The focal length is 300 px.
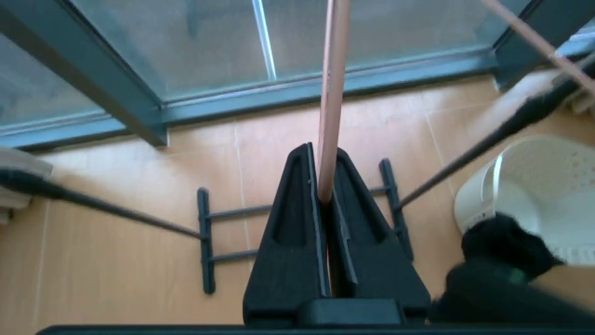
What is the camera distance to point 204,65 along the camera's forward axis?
1029 millimetres

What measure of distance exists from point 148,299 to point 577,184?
1.47m

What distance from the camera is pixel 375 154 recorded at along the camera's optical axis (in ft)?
3.82

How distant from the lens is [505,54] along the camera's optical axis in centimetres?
112.0

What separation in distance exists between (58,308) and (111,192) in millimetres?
441

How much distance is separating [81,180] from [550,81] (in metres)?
1.93

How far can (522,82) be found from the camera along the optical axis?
121.0 centimetres

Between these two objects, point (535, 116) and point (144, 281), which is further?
point (144, 281)

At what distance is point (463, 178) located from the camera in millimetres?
1153

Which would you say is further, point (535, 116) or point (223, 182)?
point (223, 182)

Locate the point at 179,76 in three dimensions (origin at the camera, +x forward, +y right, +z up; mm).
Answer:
(1055, -403, 313)

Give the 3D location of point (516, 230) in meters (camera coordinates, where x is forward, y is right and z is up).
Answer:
(0.820, 0.594, -0.171)

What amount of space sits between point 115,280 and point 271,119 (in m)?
0.83

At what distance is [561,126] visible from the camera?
1.18m

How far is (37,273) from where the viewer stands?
1130 mm

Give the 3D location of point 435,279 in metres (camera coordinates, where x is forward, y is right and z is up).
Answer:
(1.086, 0.497, -0.402)

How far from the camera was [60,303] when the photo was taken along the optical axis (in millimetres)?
1087

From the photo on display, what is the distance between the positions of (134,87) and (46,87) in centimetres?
30.6

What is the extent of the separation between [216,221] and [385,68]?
865mm

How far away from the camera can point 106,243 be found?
3.789 feet
